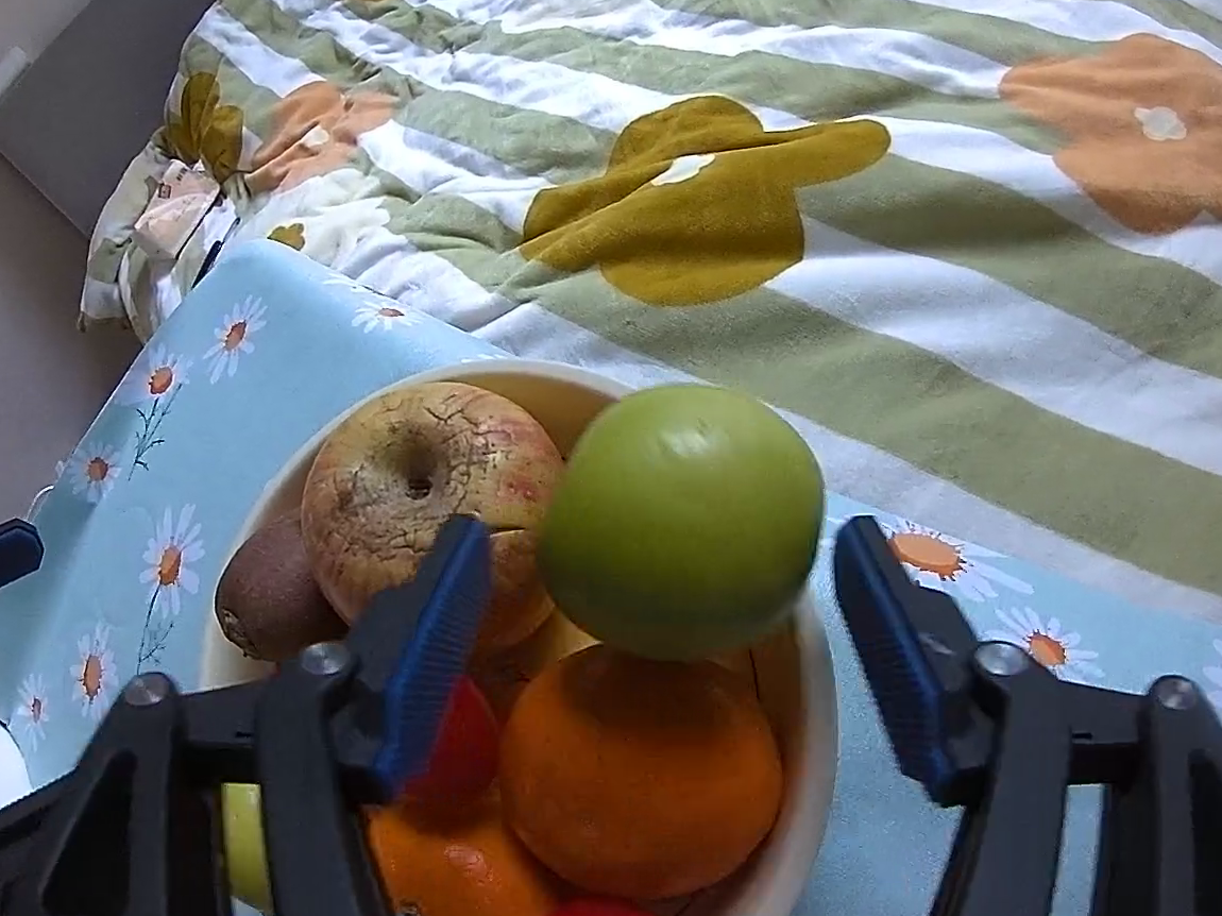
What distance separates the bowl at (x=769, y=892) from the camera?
Around 99 millimeters.

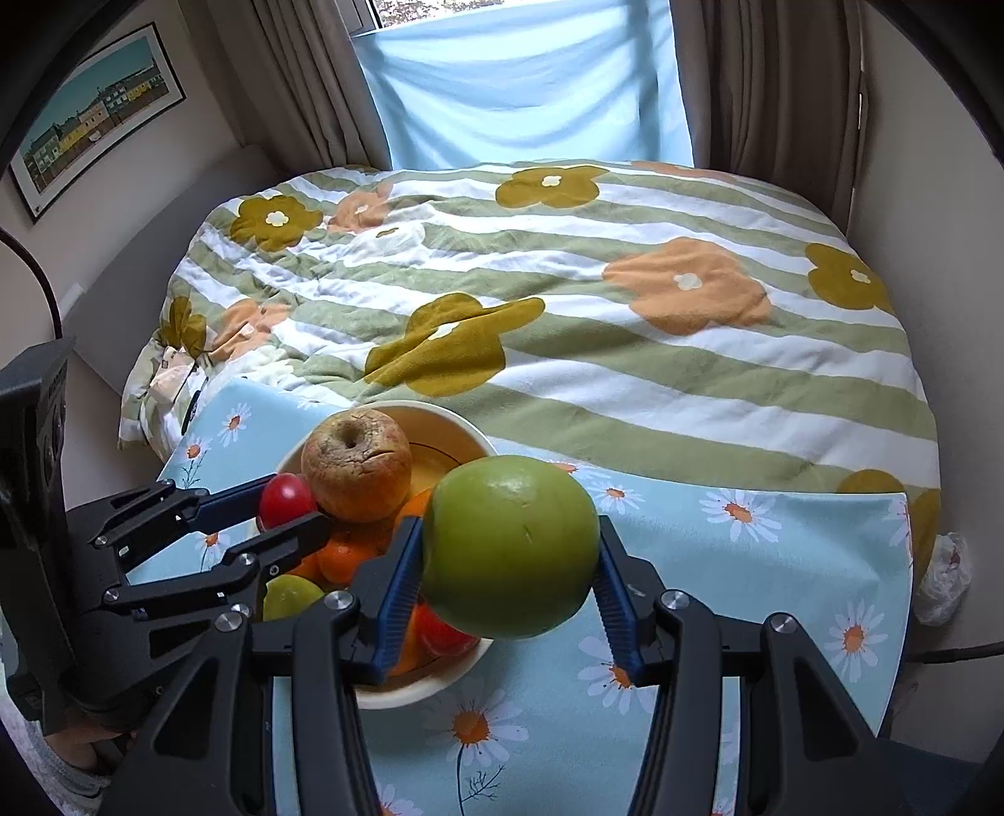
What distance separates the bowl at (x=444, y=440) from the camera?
Around 255 millimeters.

